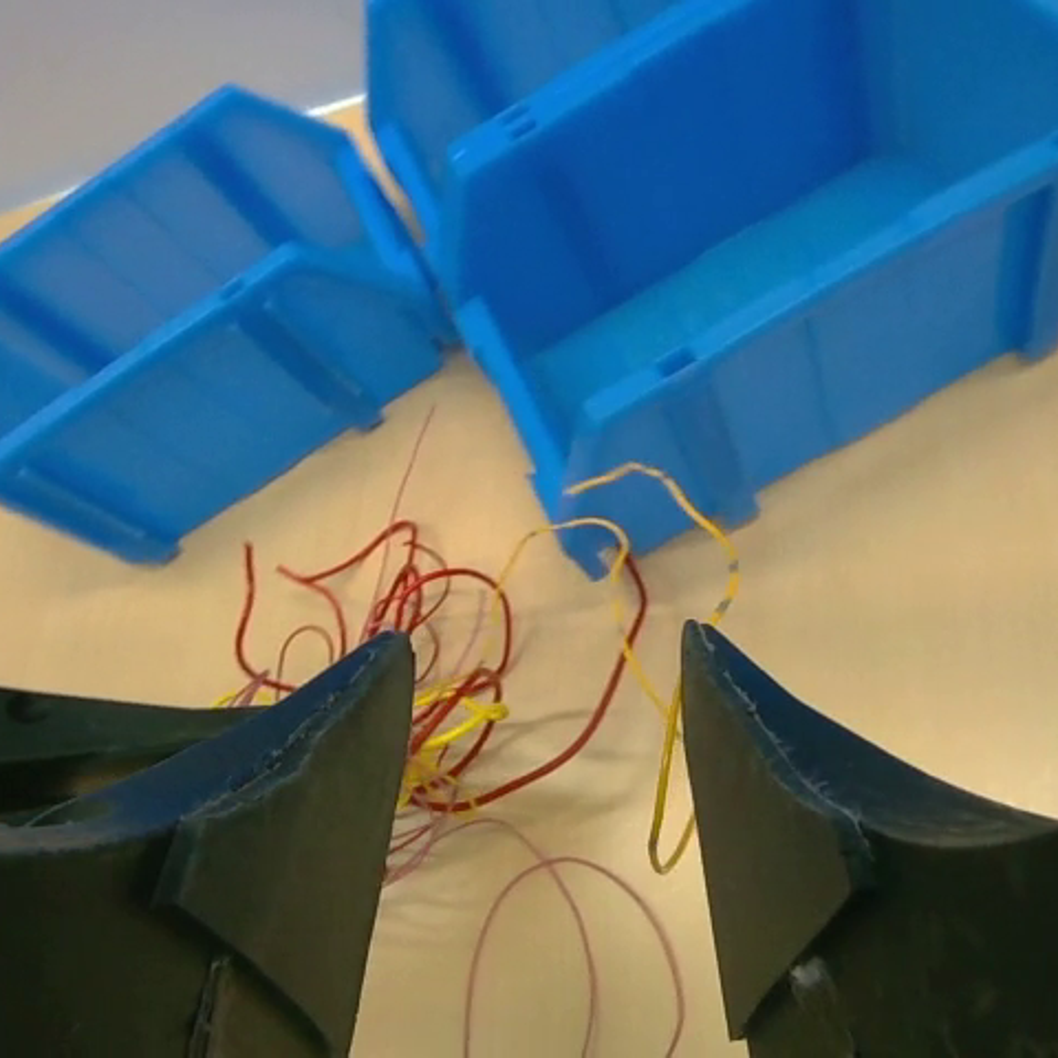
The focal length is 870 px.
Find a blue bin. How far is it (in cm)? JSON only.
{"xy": [221, 307], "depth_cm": 36.2}
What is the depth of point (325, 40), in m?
0.558
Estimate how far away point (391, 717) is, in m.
0.128
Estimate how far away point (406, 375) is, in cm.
45.0
